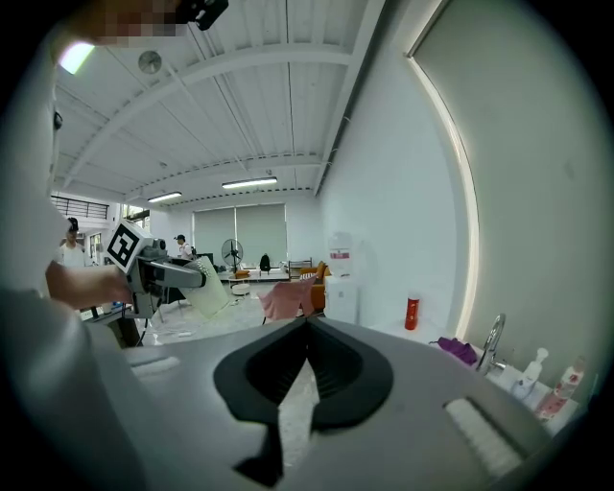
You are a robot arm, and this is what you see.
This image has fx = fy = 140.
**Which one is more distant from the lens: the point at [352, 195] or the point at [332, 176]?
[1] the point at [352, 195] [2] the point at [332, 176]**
2

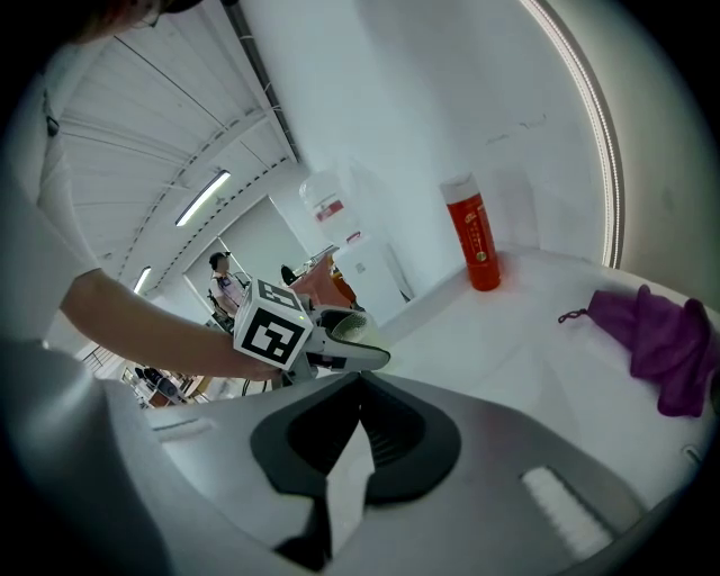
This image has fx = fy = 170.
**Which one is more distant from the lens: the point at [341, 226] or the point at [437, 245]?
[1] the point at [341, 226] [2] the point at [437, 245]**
1

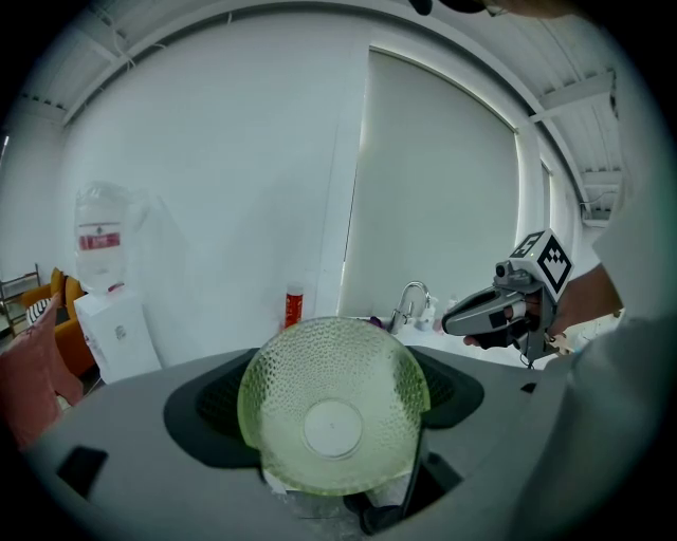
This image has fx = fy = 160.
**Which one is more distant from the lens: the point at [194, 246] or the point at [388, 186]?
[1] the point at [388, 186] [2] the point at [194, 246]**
1

